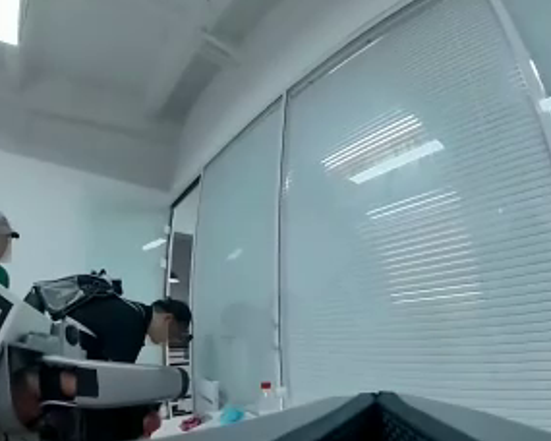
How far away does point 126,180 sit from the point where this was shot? 10.2 feet or so.
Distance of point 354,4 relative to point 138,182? ~8.7 feet
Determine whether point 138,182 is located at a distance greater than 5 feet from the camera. Yes
